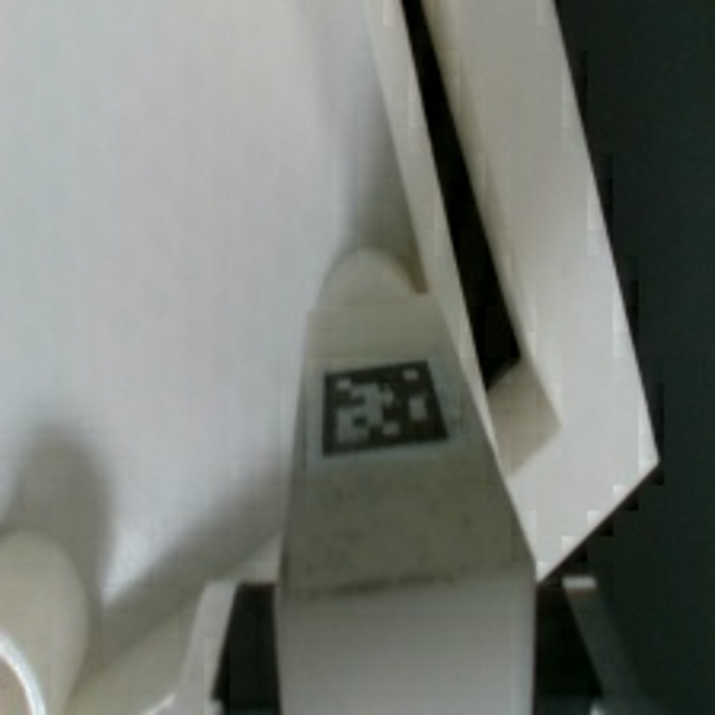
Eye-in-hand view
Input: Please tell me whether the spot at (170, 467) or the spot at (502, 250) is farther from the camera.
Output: the spot at (170, 467)
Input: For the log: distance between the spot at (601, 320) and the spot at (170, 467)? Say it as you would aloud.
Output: five inches
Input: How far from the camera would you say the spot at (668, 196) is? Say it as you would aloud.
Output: six inches
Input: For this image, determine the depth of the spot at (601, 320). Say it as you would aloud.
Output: five inches
